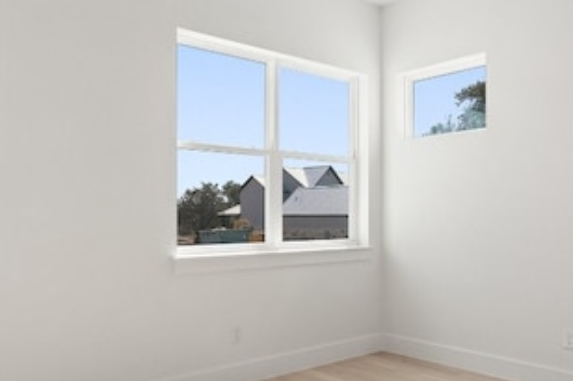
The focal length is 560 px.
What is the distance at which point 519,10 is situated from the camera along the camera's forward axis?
12.5 feet

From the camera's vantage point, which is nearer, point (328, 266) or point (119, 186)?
point (119, 186)

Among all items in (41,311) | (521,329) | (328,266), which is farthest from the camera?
(328,266)

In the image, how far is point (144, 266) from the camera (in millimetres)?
3426

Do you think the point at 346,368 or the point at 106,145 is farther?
the point at 346,368

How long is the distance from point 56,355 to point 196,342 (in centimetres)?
85

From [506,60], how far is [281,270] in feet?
7.12

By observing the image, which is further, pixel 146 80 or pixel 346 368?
pixel 346 368

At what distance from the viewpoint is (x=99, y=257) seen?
326 cm

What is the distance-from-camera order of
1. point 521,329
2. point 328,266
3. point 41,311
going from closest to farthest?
point 41,311
point 521,329
point 328,266

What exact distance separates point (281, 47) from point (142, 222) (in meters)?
1.65

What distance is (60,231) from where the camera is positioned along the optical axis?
10.3 feet

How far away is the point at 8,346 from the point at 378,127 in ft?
10.4

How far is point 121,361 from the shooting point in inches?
130

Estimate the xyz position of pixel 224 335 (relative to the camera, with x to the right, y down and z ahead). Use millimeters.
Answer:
(-405, 970, 3740)

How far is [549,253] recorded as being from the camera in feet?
11.7

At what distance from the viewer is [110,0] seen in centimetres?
336

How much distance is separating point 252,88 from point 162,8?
0.87 metres

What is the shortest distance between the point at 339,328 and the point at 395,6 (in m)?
2.68

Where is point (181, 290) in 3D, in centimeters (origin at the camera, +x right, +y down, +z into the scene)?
(-65, 64, 357)

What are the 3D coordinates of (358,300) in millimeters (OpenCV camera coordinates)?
(594, 905, 4540)

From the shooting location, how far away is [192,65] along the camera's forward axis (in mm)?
3877

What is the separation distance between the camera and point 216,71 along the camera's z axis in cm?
399
